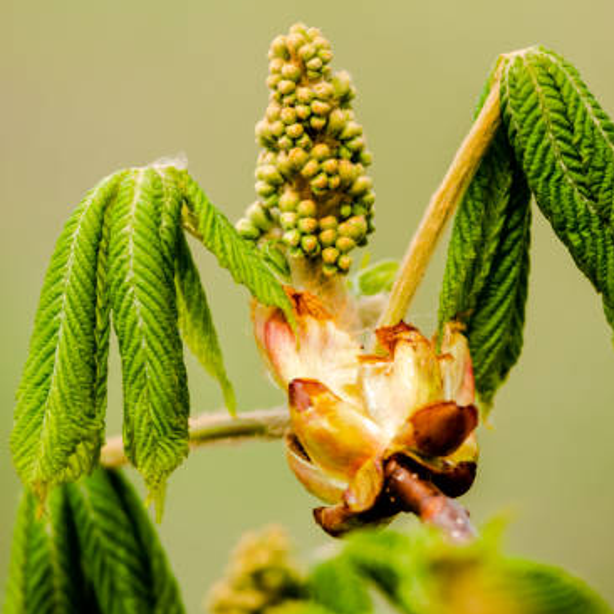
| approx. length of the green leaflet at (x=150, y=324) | 2.4 inches |
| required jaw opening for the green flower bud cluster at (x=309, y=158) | 0.8 inches |
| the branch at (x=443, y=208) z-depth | 10.7 inches |
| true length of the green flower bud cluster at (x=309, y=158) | 1.8 inches |
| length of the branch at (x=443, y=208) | 2.1 inches |
